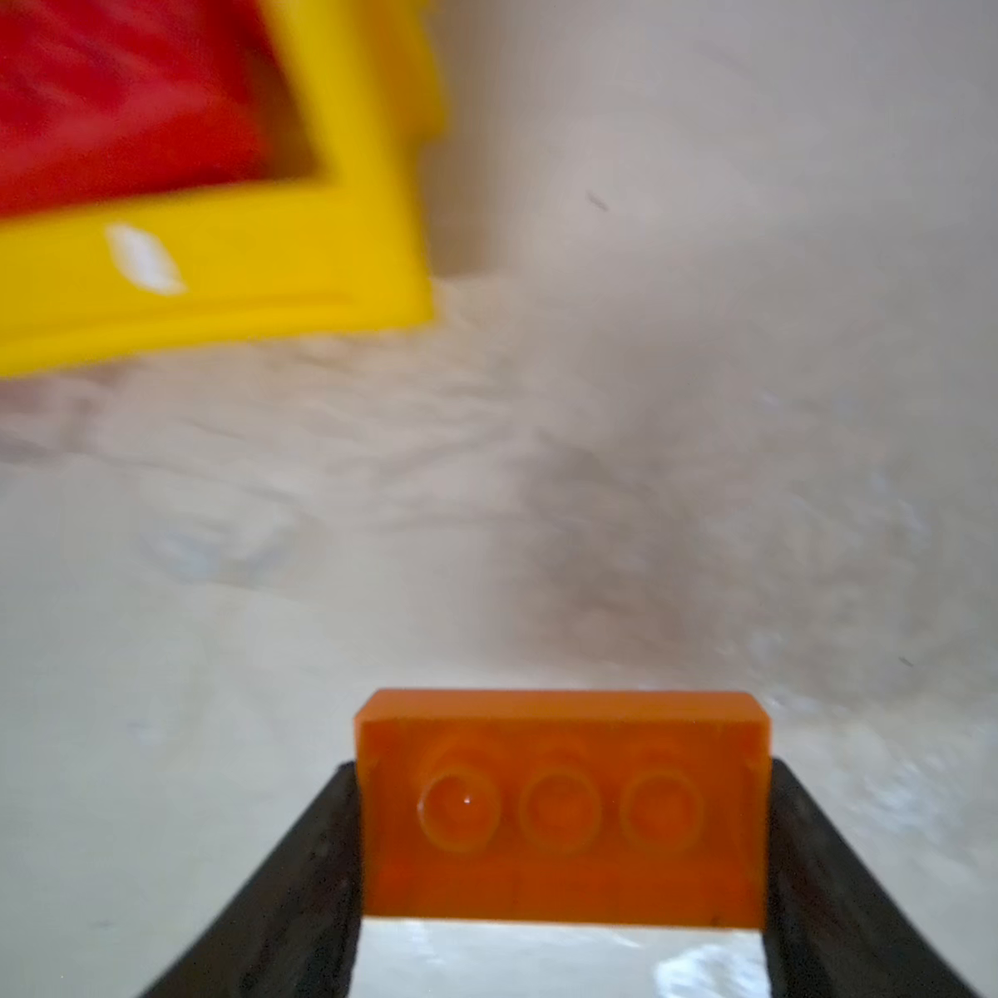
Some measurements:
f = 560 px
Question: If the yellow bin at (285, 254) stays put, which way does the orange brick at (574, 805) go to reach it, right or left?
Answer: left

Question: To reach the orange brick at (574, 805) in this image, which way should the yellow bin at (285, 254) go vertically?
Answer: down

